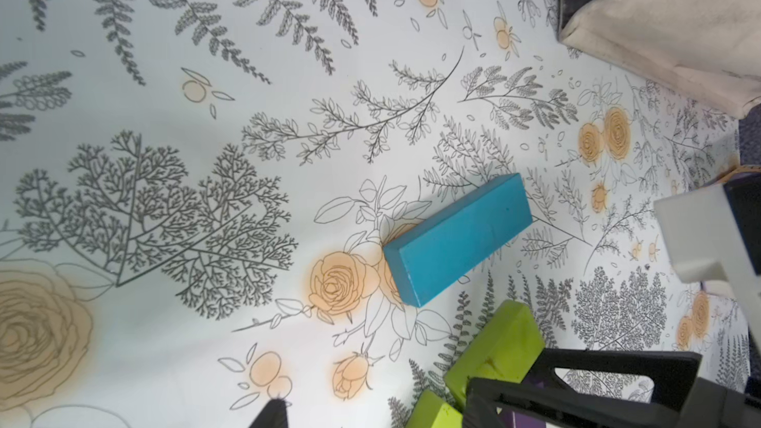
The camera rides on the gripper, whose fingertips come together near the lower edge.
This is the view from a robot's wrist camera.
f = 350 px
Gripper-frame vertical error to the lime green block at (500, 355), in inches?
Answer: down 2.2 inches
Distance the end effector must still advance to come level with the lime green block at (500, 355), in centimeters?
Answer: 7.0 centimeters
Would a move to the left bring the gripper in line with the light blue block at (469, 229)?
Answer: no
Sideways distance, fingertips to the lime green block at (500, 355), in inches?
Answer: right 2.7 inches
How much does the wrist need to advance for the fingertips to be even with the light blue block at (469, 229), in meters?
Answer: 0.089 meters
